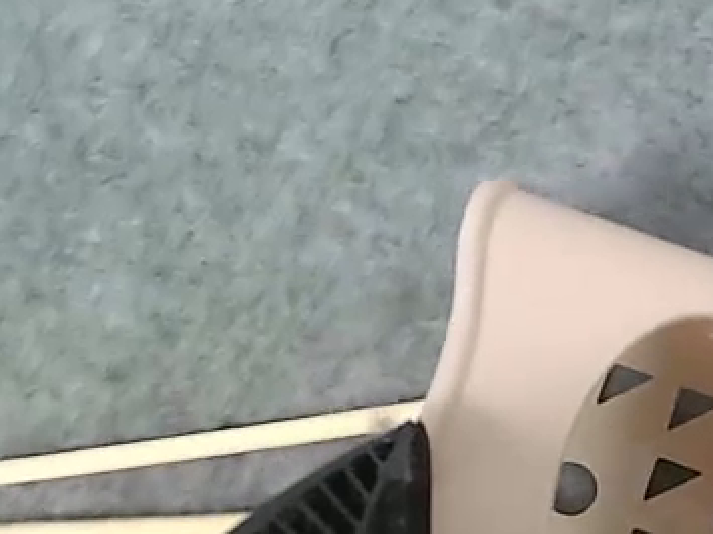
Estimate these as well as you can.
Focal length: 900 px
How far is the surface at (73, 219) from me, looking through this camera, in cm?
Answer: 22.8 cm
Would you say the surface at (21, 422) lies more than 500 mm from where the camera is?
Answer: No
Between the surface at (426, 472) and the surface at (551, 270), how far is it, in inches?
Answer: 1.5 in
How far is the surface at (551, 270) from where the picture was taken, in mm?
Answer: 143 mm
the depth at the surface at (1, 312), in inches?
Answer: 8.9 in
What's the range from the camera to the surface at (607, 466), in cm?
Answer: 18.2 cm
